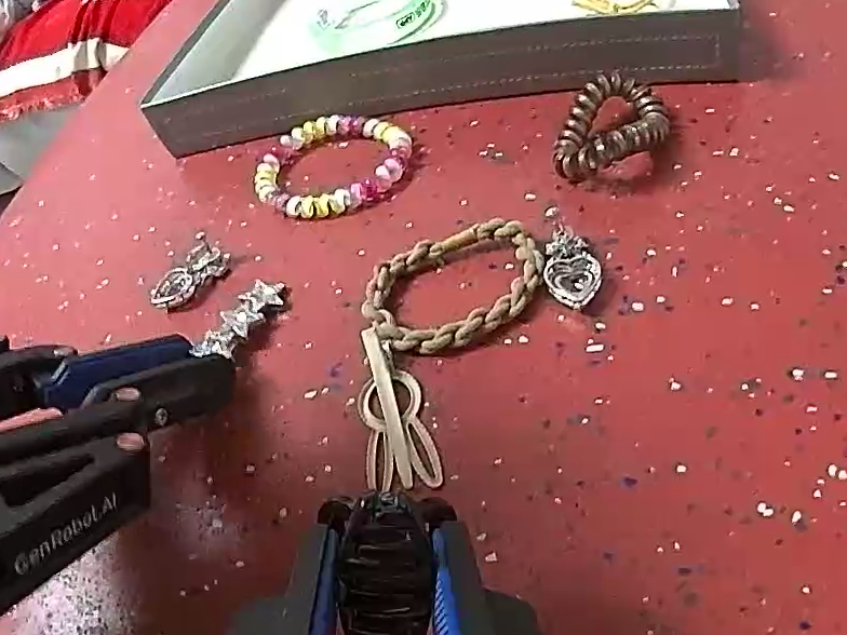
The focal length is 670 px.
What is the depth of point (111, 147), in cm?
37.7
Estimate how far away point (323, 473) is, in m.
0.194
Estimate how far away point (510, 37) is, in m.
0.245
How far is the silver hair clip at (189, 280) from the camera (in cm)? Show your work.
True span: about 3.2 cm
Edge pixels: (166, 309), (217, 248)
Span in pixels = sqrt((217 - 166)^2 + (309 - 248)^2) = 80 px
Depth = focal length * true span / span in pixels = 670 * 3.2 / 80 = 26.8 cm
